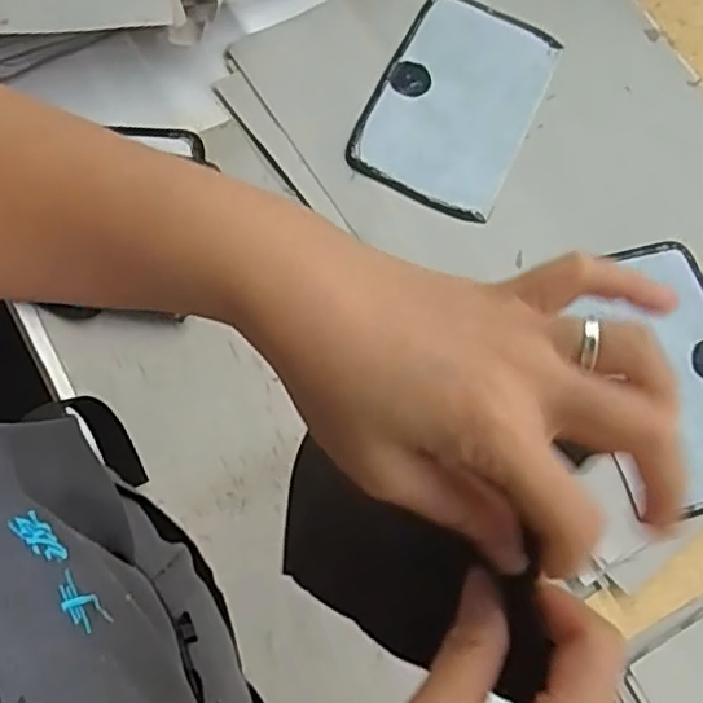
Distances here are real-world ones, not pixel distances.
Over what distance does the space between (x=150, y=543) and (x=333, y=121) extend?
0.386 metres

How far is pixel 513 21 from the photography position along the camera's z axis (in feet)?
2.229

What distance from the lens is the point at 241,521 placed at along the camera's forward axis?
534mm

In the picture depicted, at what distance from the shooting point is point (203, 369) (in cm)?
57.3

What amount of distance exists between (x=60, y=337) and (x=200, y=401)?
0.399 feet

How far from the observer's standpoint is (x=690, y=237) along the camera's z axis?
63.2 cm

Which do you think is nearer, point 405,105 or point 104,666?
point 104,666

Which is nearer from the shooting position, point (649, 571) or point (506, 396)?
point (506, 396)

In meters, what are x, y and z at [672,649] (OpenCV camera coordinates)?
(0.231, 0.214, 0.526)

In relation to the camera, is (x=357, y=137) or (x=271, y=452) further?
(x=357, y=137)

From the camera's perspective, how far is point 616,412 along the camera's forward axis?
20.2 cm

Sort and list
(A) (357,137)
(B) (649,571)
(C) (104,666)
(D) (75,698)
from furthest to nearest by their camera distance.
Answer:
1. (A) (357,137)
2. (B) (649,571)
3. (C) (104,666)
4. (D) (75,698)

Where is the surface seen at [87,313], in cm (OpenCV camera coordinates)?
(-20.9, -3.0, 57.2)

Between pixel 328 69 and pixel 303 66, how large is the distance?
0.075ft

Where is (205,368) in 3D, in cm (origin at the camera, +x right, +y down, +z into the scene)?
(-11.6, 1.3, 57.3)

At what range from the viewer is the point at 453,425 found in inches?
8.03

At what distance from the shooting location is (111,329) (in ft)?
1.886

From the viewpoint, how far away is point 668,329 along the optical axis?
60.8 cm

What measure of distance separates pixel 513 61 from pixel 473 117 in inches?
2.86

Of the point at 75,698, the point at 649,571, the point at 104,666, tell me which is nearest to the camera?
the point at 75,698

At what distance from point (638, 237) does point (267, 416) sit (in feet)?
1.167

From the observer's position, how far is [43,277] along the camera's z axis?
0.904ft

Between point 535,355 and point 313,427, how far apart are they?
69mm
